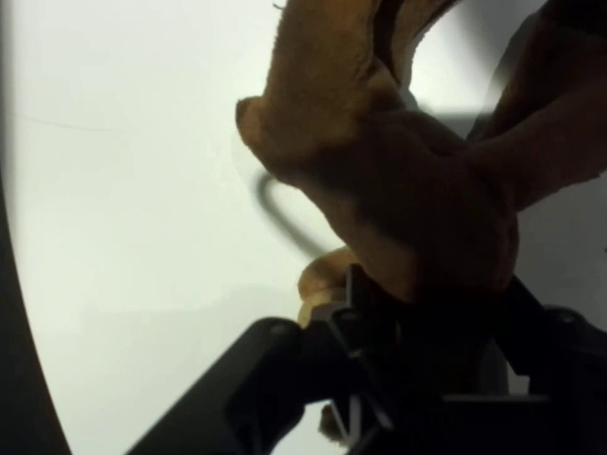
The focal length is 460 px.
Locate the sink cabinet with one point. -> I can't see the sink cabinet here.
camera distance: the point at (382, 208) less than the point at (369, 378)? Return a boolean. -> False
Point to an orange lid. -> There isn't an orange lid in this view.
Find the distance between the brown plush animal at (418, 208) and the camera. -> 13.2 centimeters.
